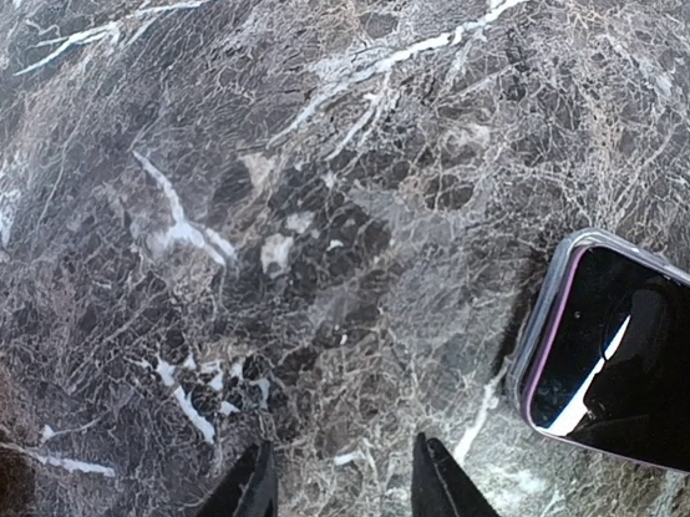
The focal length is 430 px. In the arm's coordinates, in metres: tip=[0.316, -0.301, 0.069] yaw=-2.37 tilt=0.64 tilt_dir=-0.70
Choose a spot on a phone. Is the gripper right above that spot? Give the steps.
Phone: at (625, 369)
Where the gripper would land: (356, 414)
Offset right in the image ≈ 0.100 m
Offset up in the image ≈ 0.011 m
Image right, in the arm's axes = (cos(yaw), sin(yaw)) = (cos(-2.37), sin(-2.37)) = (-0.717, -0.697)
Image up, in the arm's axes = (-sin(yaw), cos(yaw)) = (0.697, -0.717)
Move = offset right * image right + offset up * image up = 0.100 * (-0.717, -0.697) + 0.011 * (0.697, -0.717) = (-0.064, -0.078) m
Goal = tip + move = (0.316, -0.301) + (-0.064, -0.078) = (0.252, -0.379) m
Distance to move = sqrt((-0.064)^2 + (-0.078)^2) = 0.101 m
Lined up (within 0.02 m)? 0.101 >= 0.02, so no
